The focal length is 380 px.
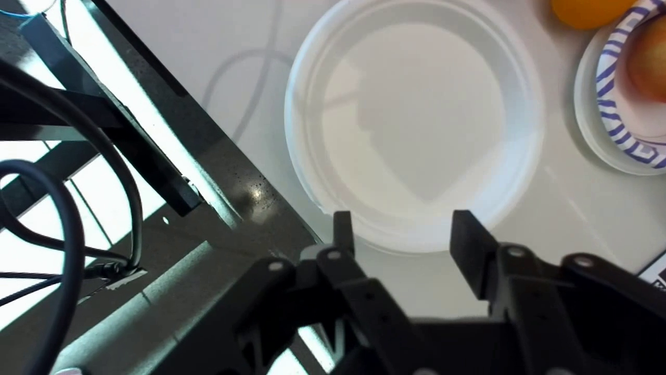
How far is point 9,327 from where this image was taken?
128.9 cm

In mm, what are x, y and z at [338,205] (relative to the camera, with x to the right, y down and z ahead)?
(2, 13, 326)

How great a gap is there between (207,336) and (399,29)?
29.1cm

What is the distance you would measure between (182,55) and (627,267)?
17.15 inches

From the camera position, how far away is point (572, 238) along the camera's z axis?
34.3cm

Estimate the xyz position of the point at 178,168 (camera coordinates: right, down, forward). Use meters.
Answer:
(-0.497, -0.067, 1.206)

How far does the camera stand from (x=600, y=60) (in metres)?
0.301

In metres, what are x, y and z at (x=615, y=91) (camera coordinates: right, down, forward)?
(0.230, -0.080, 0.314)

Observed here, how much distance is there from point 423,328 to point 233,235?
121.8cm

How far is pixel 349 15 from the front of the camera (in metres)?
0.307

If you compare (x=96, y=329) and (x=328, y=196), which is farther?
(x=96, y=329)

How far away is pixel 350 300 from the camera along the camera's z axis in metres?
0.094

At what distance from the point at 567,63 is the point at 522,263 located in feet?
0.903

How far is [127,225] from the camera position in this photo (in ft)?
4.041

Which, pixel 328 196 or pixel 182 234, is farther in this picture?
pixel 182 234

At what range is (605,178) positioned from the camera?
13.29 inches

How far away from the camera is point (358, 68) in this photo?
317 millimetres

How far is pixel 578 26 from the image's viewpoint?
0.304 m

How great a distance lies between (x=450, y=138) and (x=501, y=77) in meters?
0.065

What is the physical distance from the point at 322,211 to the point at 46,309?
1.417 metres

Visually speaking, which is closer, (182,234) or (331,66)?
(331,66)
